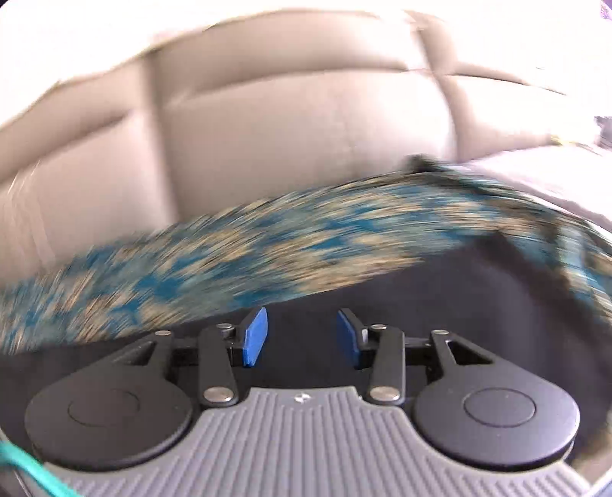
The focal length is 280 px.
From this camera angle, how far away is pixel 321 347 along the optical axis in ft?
0.590

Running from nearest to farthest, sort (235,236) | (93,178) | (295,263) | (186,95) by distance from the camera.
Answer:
(295,263) < (235,236) < (93,178) < (186,95)

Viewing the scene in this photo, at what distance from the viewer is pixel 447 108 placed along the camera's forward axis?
2.029 ft

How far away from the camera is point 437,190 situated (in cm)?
40.2

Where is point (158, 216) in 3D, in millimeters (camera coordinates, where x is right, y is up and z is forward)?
(-266, 51, 479)

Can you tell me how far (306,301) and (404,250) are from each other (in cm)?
11.1

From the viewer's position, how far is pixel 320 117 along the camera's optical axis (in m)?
0.509

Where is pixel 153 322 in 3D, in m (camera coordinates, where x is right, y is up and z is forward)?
(-0.130, -0.069, 0.218)

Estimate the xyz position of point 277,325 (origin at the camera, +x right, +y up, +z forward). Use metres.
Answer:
(-0.019, -0.059, 0.201)

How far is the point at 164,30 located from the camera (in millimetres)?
437

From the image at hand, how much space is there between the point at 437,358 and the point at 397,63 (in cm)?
71.6

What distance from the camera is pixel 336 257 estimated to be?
266 millimetres

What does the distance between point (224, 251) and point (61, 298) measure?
0.805ft

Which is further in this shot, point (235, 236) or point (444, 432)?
point (235, 236)

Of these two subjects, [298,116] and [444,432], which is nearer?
[444,432]

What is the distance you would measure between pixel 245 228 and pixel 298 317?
188 mm

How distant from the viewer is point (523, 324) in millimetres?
160

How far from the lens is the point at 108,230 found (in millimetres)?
442

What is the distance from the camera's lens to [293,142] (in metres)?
0.507

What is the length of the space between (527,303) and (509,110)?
0.830 meters

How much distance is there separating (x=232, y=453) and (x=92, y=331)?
0.847ft

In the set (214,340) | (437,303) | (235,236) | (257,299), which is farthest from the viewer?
(235,236)

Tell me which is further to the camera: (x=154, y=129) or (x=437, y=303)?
(x=154, y=129)
